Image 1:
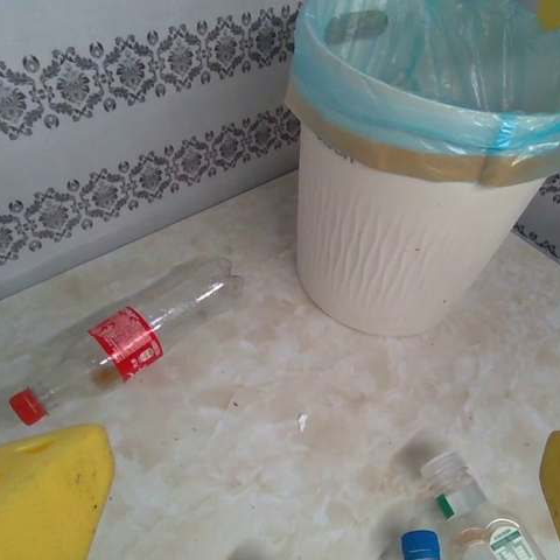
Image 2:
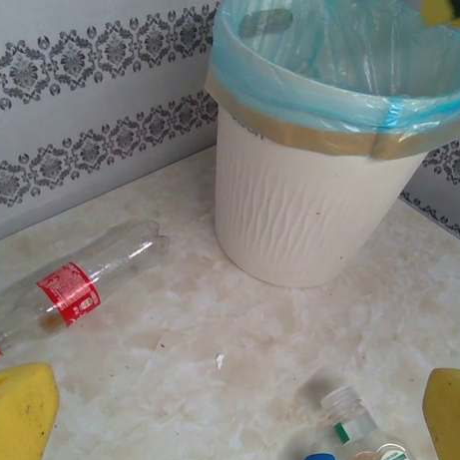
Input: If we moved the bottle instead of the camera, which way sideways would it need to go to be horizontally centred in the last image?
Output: right
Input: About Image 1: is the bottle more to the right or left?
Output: left
